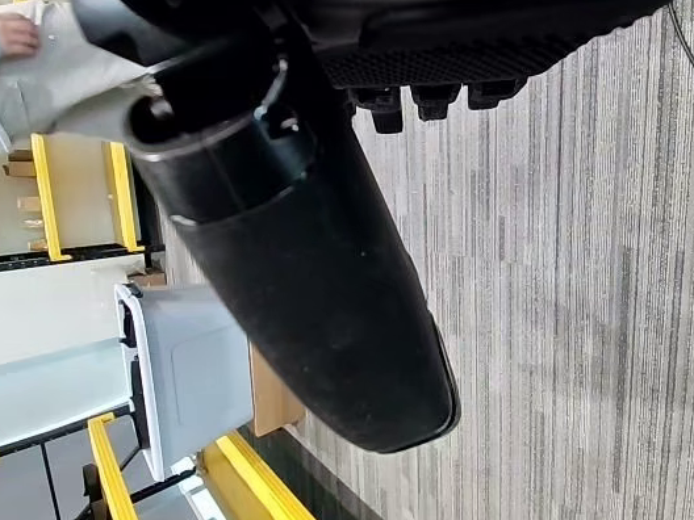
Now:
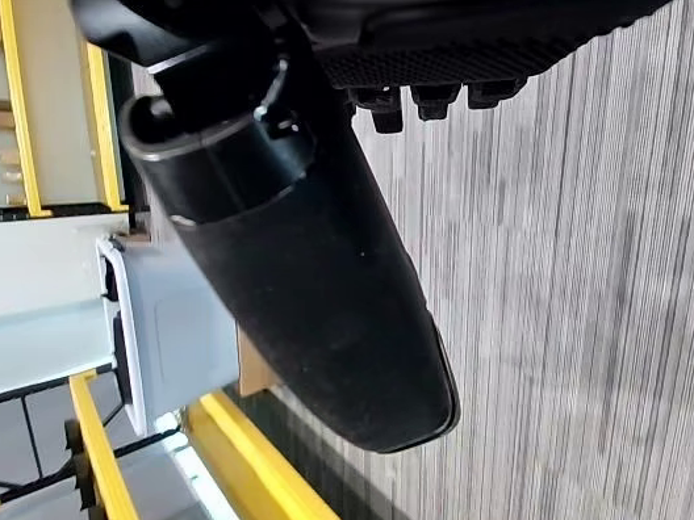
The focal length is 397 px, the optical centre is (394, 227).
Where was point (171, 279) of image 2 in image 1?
[187, 322]
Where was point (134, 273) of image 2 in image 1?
[151, 317]
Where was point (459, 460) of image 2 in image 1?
[476, 499]
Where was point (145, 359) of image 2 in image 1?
[162, 401]
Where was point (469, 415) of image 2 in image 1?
[482, 455]
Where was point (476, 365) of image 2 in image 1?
[487, 403]
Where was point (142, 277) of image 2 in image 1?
[159, 321]
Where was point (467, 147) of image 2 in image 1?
[467, 188]
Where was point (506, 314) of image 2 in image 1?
[514, 350]
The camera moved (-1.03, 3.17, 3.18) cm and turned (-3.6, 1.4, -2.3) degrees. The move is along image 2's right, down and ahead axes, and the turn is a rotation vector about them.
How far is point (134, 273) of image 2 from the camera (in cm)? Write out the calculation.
Match in image 1: (151, 317)
Lens distortion: small
Without the rotation = (151, 317) rotated by (3.6, -1.4, 2.3) degrees = (137, 282)
Shift in y = 282 - 273 = 9 px, too small to triangulate
Estimated depth ≈ 107.3 cm
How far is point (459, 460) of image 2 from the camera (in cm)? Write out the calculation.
Match in image 1: (476, 499)
Lens distortion: small
Without the rotation = (476, 499) rotated by (3.6, -1.4, 2.3) degrees = (453, 465)
Shift in x = 453 - 459 = -6 px, too small to triangulate
Estimated depth ≈ 90.1 cm
